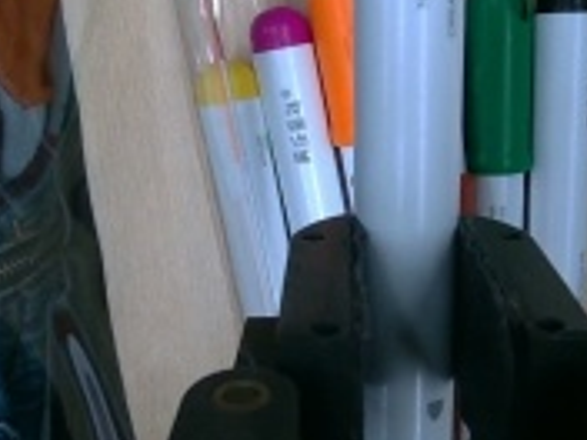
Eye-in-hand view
Quick check: how far is pixel [131, 75] from pixel [168, 391]?
A. 3.5 in
B. 1.9 in
C. 1.1 in
D. 6.4 in
=> A
the camera and pixel [201, 221] less than 20 in apart?
A. No
B. Yes
=> B
Camera-to-pixel [131, 75] range?
A. 7.4 in
B. 2.1 in
C. 3.2 in
D. 4.9 in
=> A
Which is further into the scene, pixel [168, 391] or pixel [515, 71]?
A. pixel [168, 391]
B. pixel [515, 71]
=> A
need distance pixel [578, 238] to pixel [515, 71]
A. 2.7 in
B. 1.1 in
C. 1.7 in
=> C
What's the camera depth reading for pixel [548, 31]?
A. 3.6 in
B. 6.4 in
=> B
Now find how far pixel [548, 31] is from pixel [481, 41].
=> 0.6 in
I'd like the distance from the camera to pixel [578, 238].
A. 6.8 in
B. 4.1 in
C. 2.5 in
=> A
